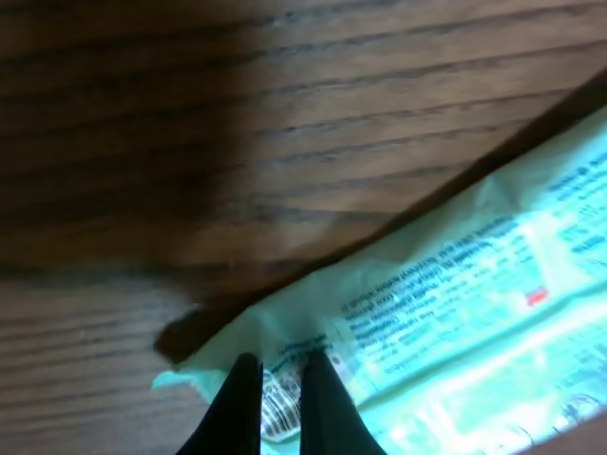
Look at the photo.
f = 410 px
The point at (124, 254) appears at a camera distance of 86 mm.
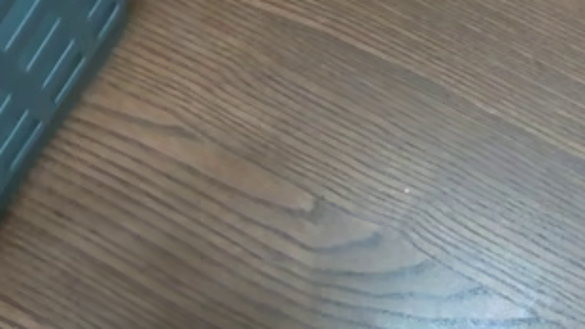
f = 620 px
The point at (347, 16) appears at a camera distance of 353 mm.
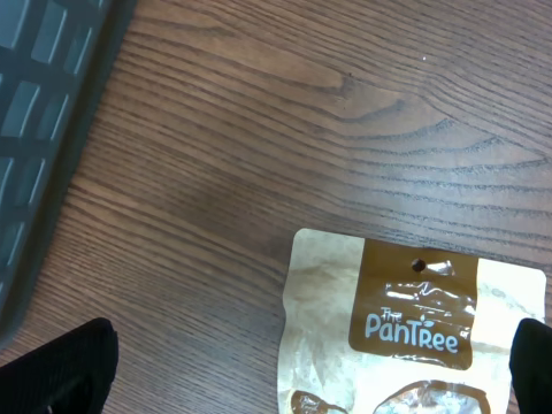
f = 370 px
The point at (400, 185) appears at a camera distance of 225 mm.
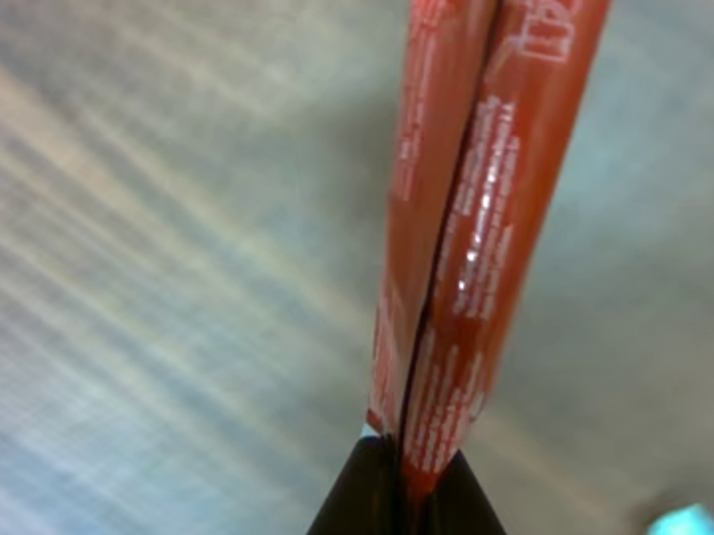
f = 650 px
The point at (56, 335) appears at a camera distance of 152 mm.
